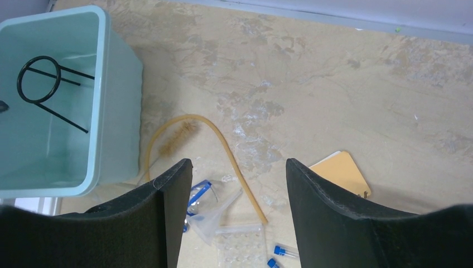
Question: My fingers vs the tan bristle brush at (188, 128): how far apart, left to right? Use inches. No need to be exact. Number only. Count right as positive.
Answer: -4

Question: Along the tool's pointing axis, how far past the tip is the tan bristle brush at (188, 128)? Use inches. No need to be exact. Number only.
Answer: 9

